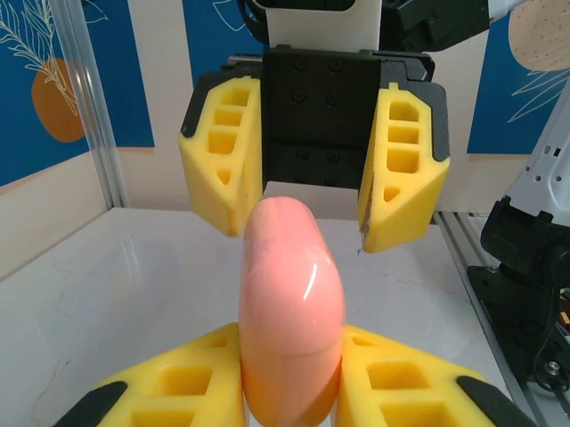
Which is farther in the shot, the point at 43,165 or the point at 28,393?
the point at 43,165

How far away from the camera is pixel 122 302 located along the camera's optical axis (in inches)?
19.48

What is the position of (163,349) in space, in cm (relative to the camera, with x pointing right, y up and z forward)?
(-14.5, -16.2, 41.4)

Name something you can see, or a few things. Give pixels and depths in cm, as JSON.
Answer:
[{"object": "charging case", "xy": [289, 321], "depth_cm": 6.0}]

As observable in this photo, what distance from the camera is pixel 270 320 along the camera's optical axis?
61mm

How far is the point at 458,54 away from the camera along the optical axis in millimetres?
600

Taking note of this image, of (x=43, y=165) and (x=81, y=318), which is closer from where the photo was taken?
(x=81, y=318)

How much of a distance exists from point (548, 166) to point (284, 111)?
0.323 metres

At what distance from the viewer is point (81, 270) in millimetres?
571

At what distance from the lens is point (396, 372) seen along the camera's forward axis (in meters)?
0.068

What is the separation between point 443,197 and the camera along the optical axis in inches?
27.97

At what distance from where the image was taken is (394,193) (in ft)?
0.376

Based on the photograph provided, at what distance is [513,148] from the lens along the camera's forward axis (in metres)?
0.649

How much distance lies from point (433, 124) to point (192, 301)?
44.0 centimetres

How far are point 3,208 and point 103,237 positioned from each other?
0.532 feet

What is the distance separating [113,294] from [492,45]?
72.7cm

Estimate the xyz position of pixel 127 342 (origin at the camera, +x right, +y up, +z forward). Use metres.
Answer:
(-0.193, -0.158, 0.426)
